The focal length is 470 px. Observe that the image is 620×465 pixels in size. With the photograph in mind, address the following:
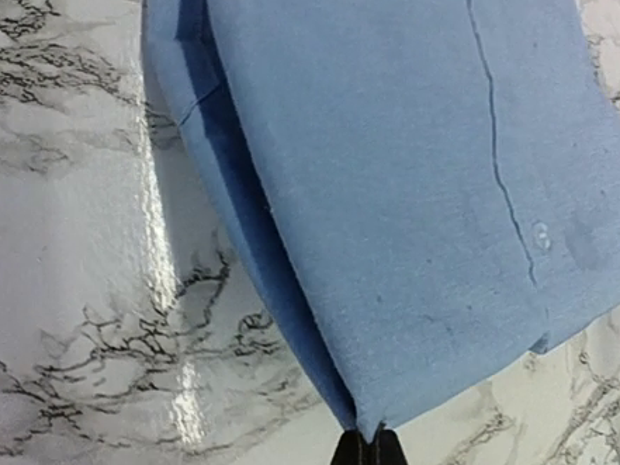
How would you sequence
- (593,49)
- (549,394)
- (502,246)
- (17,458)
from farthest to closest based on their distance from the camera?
(593,49) → (549,394) → (502,246) → (17,458)

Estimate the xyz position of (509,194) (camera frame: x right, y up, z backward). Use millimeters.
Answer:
(91, 17, -204)

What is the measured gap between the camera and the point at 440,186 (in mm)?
186

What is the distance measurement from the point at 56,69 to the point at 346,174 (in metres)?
0.11

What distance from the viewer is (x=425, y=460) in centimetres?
21.3

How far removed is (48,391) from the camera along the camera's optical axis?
5.61 inches

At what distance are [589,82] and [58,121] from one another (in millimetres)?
291

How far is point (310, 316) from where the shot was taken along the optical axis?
139 mm

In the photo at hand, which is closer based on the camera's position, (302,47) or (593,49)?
(302,47)

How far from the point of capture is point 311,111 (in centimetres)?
16.1

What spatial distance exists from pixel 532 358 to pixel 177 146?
221 millimetres

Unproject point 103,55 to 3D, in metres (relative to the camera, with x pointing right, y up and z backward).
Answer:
(-0.075, 0.061, -0.151)

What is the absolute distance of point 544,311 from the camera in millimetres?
188

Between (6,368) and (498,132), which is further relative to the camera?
(498,132)

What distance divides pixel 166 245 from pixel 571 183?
195 millimetres

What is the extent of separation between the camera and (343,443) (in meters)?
0.09

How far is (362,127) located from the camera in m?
0.17

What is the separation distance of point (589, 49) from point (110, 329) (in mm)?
346

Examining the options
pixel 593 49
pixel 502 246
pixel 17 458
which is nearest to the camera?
pixel 17 458

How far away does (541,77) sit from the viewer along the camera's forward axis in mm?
233

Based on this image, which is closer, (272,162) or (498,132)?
(272,162)

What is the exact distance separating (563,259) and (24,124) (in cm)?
22.9

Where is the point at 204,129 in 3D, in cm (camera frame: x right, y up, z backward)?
(-3.5, 3.3, -15.1)
